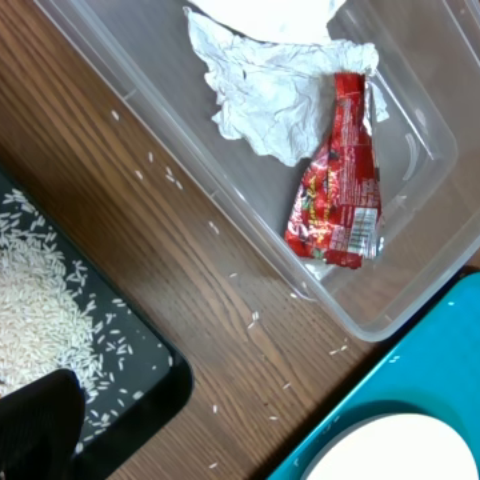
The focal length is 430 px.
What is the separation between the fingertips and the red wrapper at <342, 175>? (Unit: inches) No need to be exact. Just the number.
9
